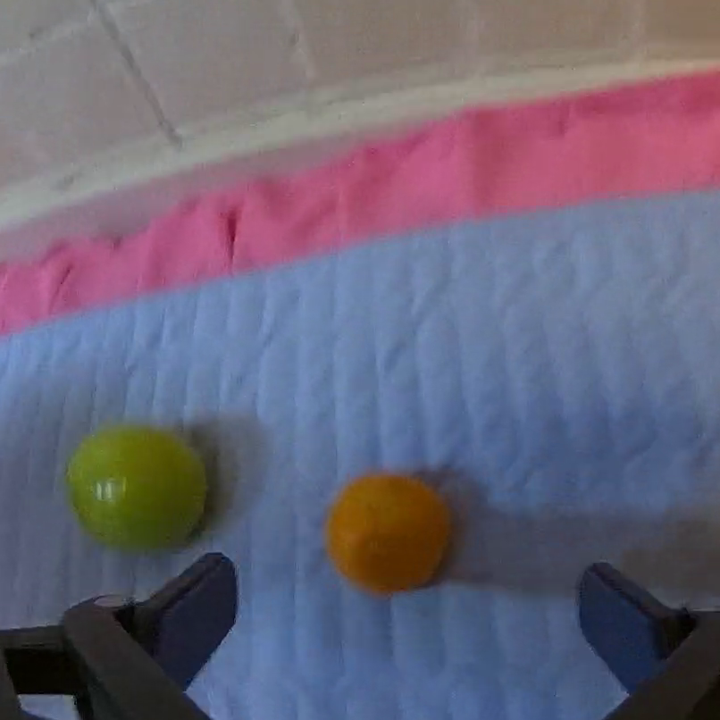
Placing cropped thumbnails of the small orange @ (388, 532) and the green apple side by side in their original left-to-right order, which would be at the left end, the small orange @ (388, 532) or the green apple?
=> the green apple
Rotate the picture so its right edge becomes the top. Is the small orange @ (388, 532) now below or above the green apple?
=> above
For a person standing where the camera is and facing the same way, which hand, left or right, is farther from the pink cloth @ (587, 153)?
=> left
